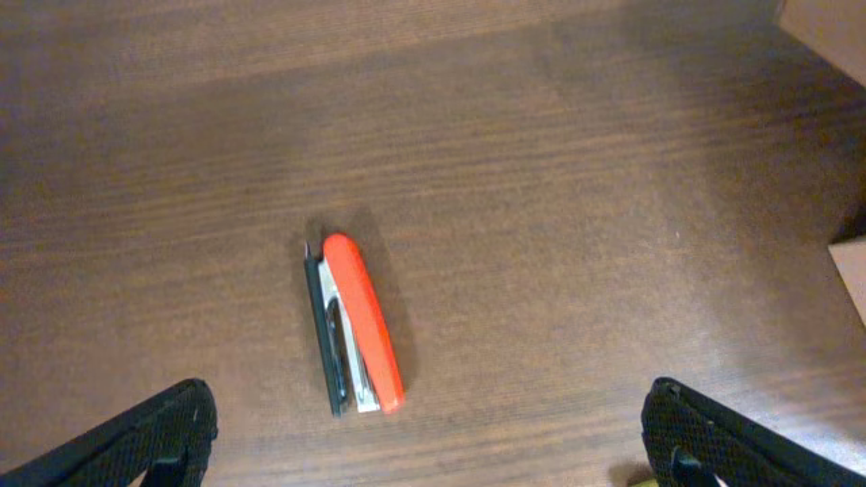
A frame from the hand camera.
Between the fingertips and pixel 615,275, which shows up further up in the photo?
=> In the photo, pixel 615,275 appears further up.
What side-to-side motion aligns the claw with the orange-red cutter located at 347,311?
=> It comes to 49 mm to the left.
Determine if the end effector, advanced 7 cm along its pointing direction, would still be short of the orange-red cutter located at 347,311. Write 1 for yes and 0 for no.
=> 1
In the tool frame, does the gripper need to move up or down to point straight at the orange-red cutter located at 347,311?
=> It's down in the gripper's frame.
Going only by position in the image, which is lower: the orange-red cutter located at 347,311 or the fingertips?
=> The fingertips are lower in the image.
